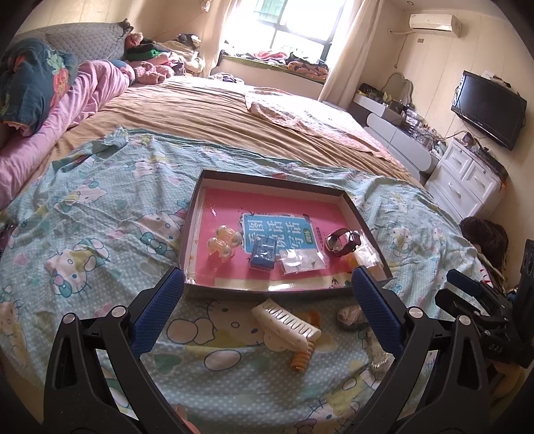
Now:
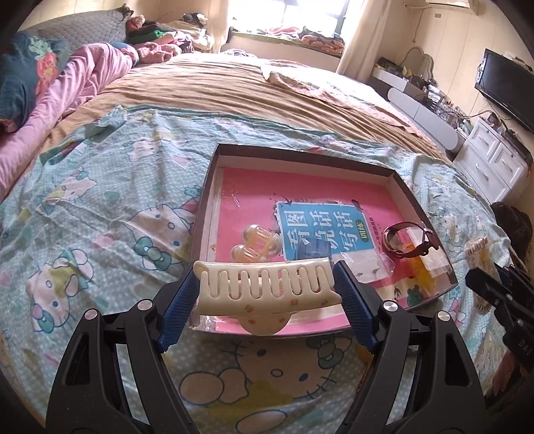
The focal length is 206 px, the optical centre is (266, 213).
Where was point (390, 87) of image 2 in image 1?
[370, 112]
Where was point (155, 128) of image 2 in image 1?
[152, 151]
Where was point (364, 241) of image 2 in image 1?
[309, 243]
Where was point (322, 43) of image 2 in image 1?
[307, 69]
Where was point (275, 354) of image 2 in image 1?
[234, 312]
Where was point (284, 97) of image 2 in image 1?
[261, 127]
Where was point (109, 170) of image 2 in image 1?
[116, 183]
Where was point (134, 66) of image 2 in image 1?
[130, 85]
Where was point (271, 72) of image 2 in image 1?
[252, 103]
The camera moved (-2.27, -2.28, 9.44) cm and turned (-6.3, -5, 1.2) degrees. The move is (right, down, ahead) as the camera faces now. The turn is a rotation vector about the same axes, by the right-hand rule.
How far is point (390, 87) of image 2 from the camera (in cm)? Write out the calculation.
Same point in image 1: (370, 112)
Lens distortion: too large to triangulate
Estimated depth ~ 172.7 cm
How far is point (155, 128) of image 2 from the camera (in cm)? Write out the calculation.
Same point in image 1: (152, 151)
Lens distortion: too large to triangulate
Estimated depth ~ 34.2 cm
